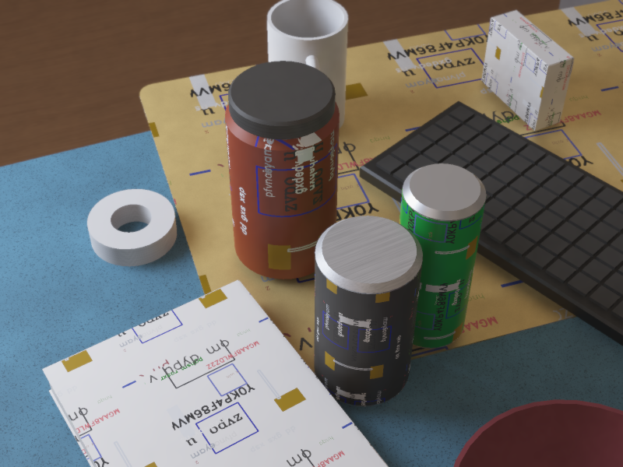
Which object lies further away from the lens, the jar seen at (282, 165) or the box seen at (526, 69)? the box
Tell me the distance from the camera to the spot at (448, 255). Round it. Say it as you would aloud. sixty-three centimetres
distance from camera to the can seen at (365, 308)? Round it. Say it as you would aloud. fifty-nine centimetres
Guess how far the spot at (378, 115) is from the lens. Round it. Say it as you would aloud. eighty-nine centimetres
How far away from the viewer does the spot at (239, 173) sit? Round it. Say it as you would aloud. sixty-nine centimetres
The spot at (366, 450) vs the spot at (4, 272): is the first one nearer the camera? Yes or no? yes
